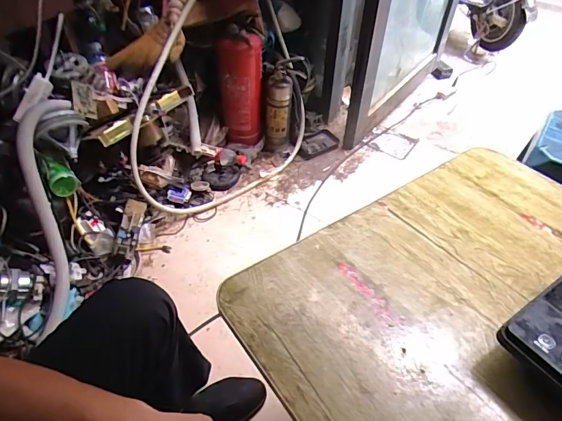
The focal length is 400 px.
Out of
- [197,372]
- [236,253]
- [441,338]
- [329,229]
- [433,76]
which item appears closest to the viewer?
[441,338]

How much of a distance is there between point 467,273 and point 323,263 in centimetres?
21.9

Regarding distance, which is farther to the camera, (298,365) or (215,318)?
(215,318)

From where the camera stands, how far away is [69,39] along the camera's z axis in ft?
3.818

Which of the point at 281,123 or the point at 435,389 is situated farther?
the point at 281,123

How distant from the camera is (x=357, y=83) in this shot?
1529 mm

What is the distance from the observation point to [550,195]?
74.5 cm

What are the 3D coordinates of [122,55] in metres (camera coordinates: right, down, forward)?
(-0.481, -0.473, 1.212)

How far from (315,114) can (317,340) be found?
1.299 meters

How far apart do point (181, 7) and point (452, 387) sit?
1209 millimetres

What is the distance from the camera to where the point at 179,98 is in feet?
4.230

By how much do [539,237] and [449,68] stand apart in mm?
1738

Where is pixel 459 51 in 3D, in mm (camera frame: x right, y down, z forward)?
(1141, -1015, 2547)

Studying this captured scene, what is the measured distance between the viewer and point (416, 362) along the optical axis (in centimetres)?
50.0

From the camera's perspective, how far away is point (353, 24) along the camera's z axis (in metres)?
1.528

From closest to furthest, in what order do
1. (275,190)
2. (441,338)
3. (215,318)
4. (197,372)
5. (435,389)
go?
1. (435,389)
2. (441,338)
3. (197,372)
4. (215,318)
5. (275,190)

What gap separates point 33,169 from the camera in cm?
103.4

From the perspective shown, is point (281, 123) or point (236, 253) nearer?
point (236, 253)

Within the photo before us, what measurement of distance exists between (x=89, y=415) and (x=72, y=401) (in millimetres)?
24

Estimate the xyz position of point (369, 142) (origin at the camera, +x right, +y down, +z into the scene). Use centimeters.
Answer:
(36.1, -27.7, 162.7)

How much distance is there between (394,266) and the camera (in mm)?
614

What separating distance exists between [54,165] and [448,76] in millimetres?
1945

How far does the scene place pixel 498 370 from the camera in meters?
0.496
